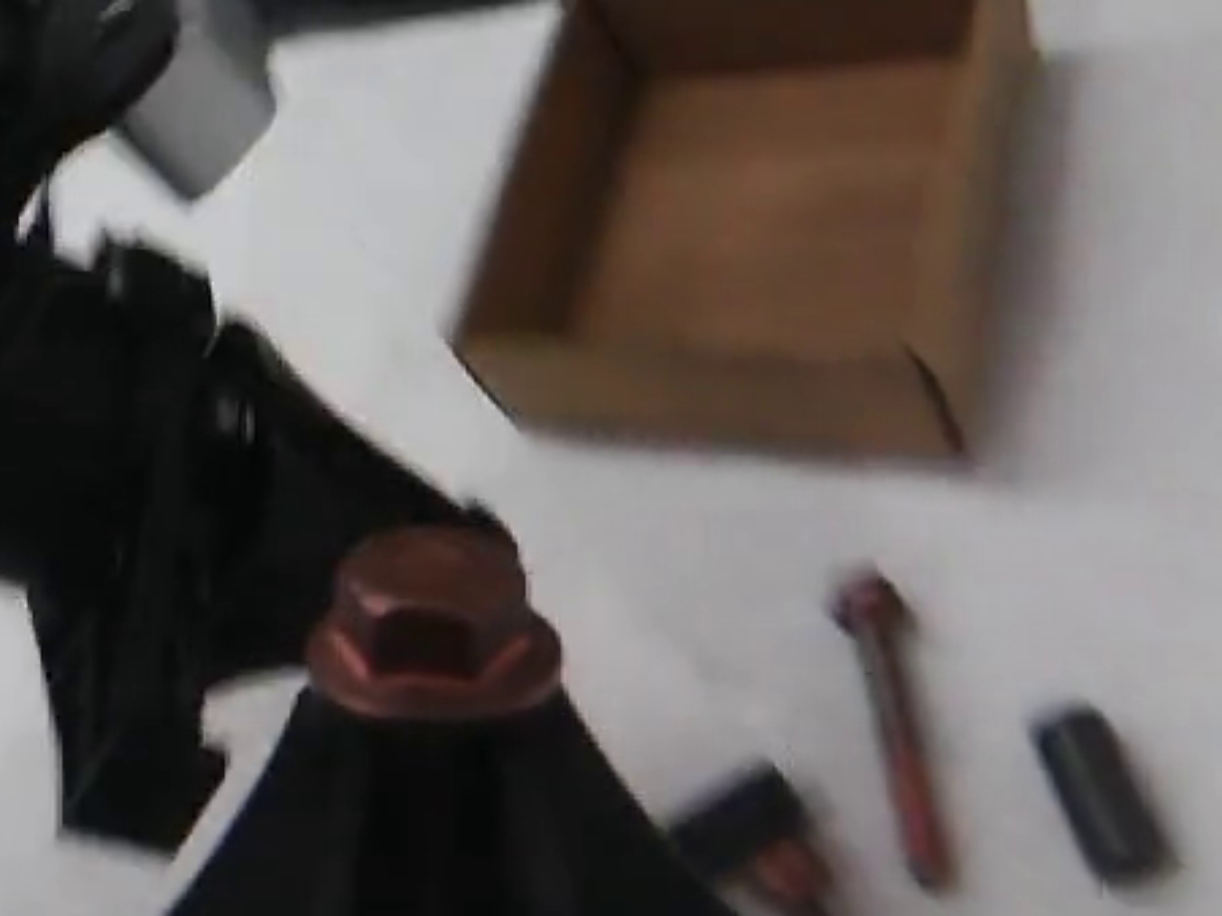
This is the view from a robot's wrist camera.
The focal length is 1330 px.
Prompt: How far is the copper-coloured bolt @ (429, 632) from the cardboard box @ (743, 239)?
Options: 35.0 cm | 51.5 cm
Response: 35.0 cm

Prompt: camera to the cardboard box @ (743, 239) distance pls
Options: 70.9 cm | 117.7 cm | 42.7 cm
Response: 42.7 cm

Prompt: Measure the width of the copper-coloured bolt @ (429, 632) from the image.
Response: 1.7 cm

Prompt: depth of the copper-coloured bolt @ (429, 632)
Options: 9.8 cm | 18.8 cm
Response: 9.8 cm

